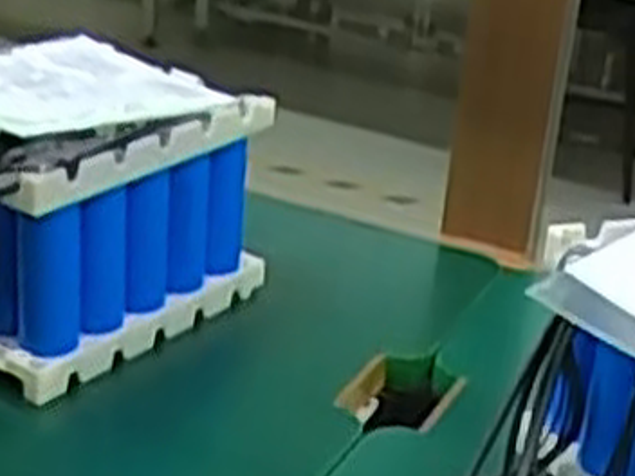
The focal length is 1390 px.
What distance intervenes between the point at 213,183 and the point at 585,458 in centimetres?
33.2

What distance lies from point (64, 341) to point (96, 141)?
0.135 m

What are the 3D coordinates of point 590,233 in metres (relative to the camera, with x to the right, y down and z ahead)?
(0.174, -0.003, 0.878)

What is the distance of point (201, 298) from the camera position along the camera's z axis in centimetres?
104.4

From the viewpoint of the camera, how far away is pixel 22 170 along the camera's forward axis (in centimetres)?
86.6

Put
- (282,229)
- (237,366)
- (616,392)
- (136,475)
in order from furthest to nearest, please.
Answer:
(282,229) > (237,366) > (136,475) > (616,392)

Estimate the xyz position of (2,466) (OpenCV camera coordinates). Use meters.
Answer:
(-0.197, 0.143, 0.879)

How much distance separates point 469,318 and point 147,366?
0.266 meters

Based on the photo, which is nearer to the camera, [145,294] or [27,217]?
[27,217]

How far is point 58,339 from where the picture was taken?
3.060 ft

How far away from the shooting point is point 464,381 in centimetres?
99.4

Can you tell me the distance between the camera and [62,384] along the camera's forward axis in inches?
36.76

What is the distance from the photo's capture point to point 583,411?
0.838 m

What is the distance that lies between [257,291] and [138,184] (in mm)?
173

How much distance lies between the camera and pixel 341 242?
1.139 metres

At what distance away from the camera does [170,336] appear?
1.021m

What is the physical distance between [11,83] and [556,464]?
0.438 m

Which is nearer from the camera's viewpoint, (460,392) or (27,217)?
(27,217)

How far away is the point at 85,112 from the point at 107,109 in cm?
1.5

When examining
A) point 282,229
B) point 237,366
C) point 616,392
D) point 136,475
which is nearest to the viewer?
point 616,392

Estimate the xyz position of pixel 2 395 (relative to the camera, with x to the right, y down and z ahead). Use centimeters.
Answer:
(-20.7, 10.4, 92.7)

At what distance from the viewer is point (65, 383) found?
93.4 centimetres

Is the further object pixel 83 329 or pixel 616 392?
pixel 83 329
